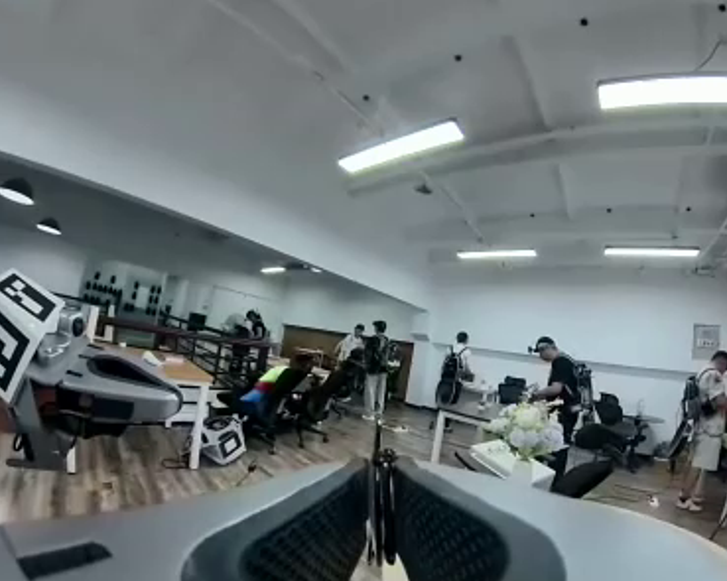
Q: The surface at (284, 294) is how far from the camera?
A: 5541 mm
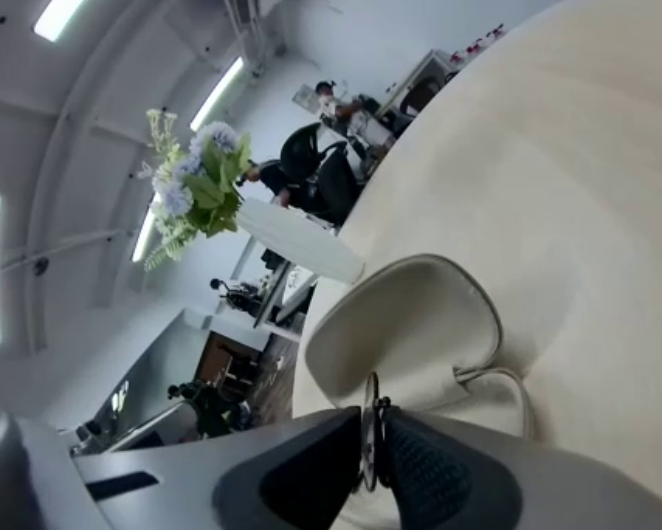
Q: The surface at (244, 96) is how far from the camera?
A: 3792 mm
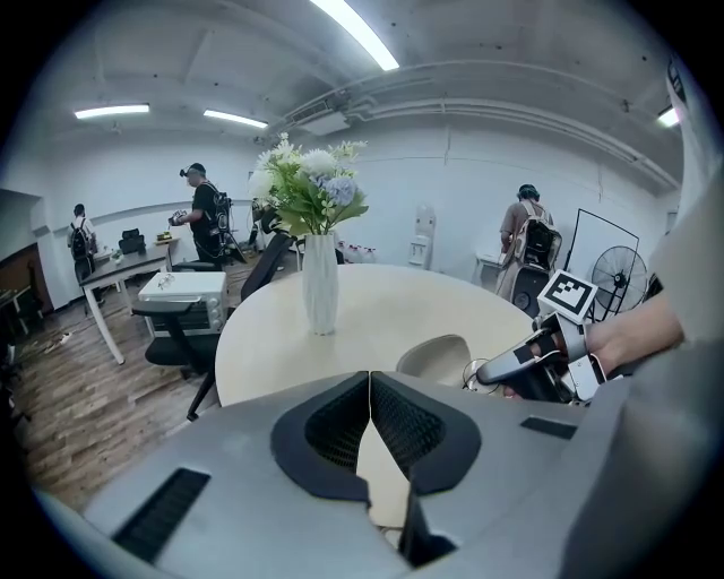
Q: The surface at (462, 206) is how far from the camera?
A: 2093 mm
